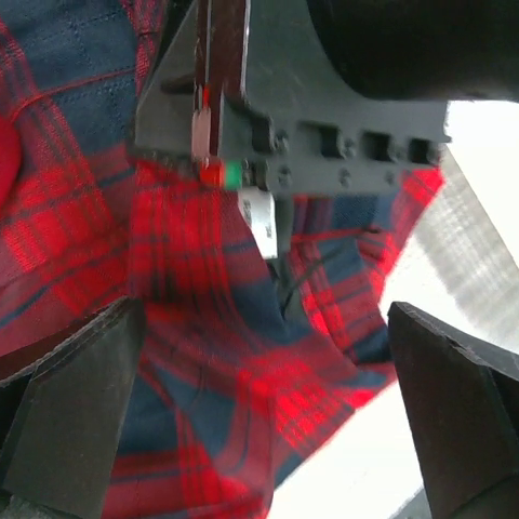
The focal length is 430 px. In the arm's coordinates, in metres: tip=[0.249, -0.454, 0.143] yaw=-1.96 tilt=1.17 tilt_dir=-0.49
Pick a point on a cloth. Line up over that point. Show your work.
Cloth: at (243, 388)
Going straight down, the gripper lands at: (220, 345)
Error right in the picture ~ 0.003 m
Error up in the picture ~ -0.026 m
Picture right, in the arm's axes = (cos(yaw), sin(yaw)) = (cos(-1.96), sin(-1.96)) = (-0.379, -0.925)
Picture up, in the arm's axes = (-sin(yaw), cos(yaw)) = (0.925, -0.379)
Move = error right * picture right + error up * picture up = 0.003 * (-0.379, -0.925) + (-0.026) * (0.925, -0.379) = (-0.025, 0.007) m
Target = tip + move = (0.249, -0.454) + (-0.025, 0.007) = (0.224, -0.447) m
Length of the move = sqrt((-0.025)**2 + 0.007**2) = 0.026 m
Lined up to begin with (within 0.02 m)? 0.026 >= 0.02, so no
